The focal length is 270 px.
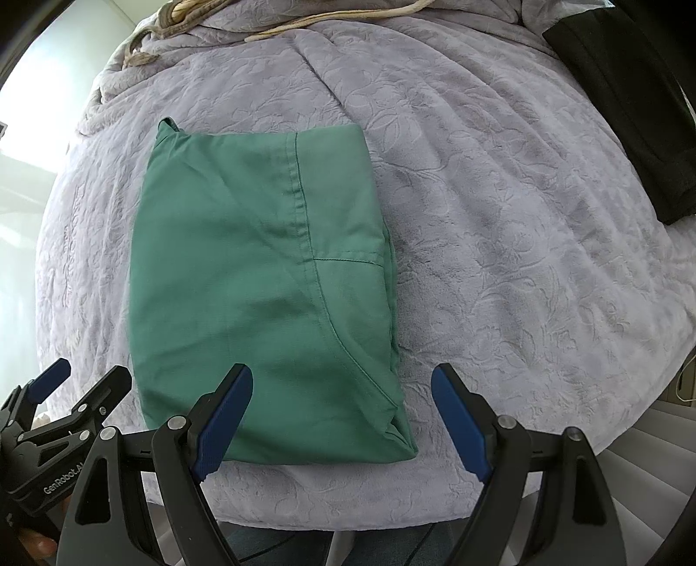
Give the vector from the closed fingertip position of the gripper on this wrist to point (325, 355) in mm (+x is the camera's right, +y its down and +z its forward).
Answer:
(-10, 1, 37)

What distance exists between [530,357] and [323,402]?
0.17m

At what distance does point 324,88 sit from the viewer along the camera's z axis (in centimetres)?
23.9

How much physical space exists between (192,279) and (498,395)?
25.8 centimetres

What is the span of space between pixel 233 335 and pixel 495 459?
0.17m

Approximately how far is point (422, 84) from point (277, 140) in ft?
0.57

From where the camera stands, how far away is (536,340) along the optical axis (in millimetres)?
178

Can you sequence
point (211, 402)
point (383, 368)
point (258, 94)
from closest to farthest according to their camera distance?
point (211, 402) → point (383, 368) → point (258, 94)

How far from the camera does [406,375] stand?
19.9 centimetres

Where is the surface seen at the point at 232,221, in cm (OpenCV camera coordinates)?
(-8.0, -5.6, 18.7)

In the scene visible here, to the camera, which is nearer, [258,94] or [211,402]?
[211,402]

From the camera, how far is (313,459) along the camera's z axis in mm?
170

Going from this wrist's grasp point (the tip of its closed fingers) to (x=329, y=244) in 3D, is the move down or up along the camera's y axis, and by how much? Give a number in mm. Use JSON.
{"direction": "up", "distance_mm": 70}

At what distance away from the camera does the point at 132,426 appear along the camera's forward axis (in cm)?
28.3

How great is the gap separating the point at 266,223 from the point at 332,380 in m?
0.12

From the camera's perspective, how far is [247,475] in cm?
23.5

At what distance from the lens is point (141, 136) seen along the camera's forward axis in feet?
1.00

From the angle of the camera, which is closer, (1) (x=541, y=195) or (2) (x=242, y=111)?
(1) (x=541, y=195)

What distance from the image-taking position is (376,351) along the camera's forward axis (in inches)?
6.55

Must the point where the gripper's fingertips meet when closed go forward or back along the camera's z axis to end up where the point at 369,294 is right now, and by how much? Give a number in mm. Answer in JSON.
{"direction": "forward", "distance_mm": 40}

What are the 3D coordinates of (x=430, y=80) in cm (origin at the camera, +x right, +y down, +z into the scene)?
(10.1, -23.5, 21.1)

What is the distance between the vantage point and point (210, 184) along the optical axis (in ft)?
0.63

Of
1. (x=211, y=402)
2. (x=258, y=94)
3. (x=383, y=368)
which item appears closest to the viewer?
(x=211, y=402)

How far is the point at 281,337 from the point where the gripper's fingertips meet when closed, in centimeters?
6.0

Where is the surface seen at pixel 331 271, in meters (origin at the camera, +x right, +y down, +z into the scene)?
(-0.005, -0.016, 0.174)

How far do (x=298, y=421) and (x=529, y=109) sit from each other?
0.38 meters
